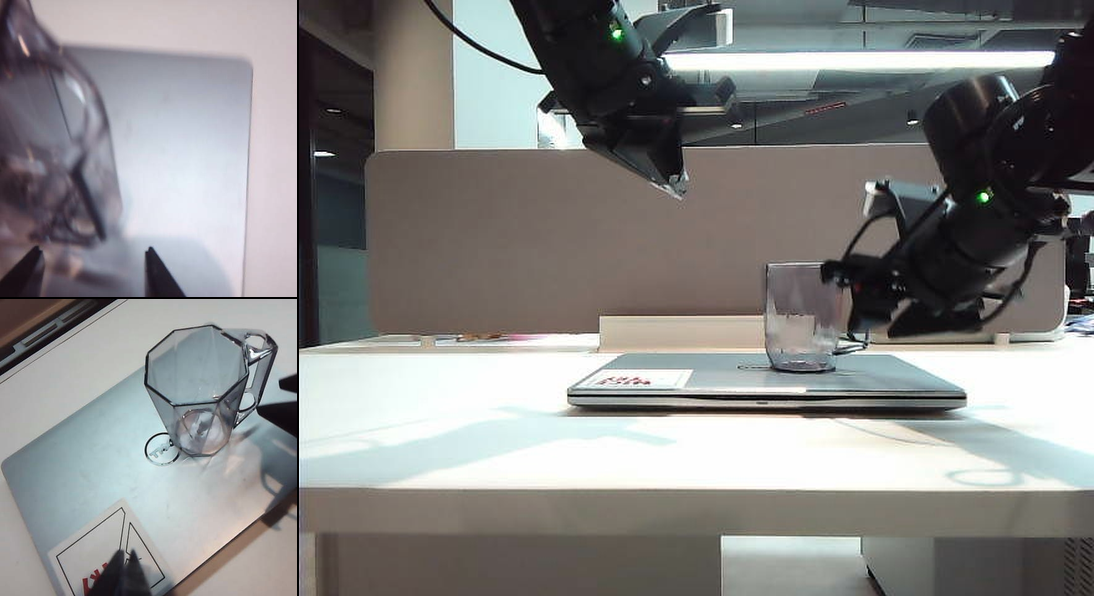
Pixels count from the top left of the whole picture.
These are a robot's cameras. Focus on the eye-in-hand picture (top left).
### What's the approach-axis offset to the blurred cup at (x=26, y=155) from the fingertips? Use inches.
3.4

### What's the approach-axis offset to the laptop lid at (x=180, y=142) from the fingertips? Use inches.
3.3

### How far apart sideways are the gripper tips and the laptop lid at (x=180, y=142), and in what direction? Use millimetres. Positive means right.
42

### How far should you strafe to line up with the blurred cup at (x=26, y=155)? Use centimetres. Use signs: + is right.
-5.3

